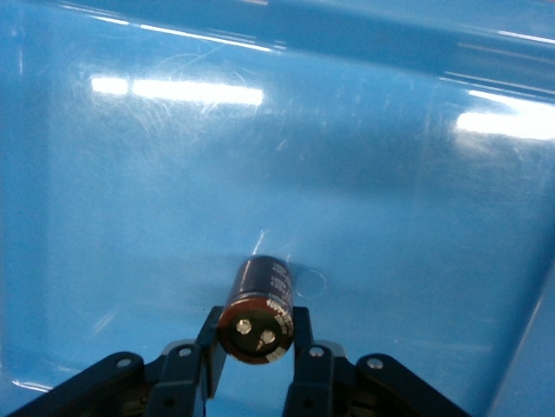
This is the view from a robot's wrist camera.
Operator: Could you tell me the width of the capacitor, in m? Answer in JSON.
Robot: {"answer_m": 0.027}
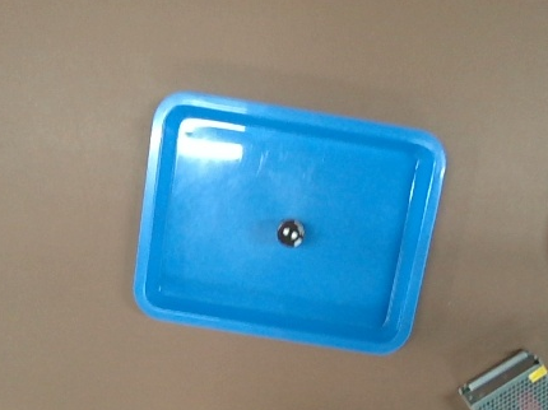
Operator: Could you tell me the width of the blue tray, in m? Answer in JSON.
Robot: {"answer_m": 0.335}
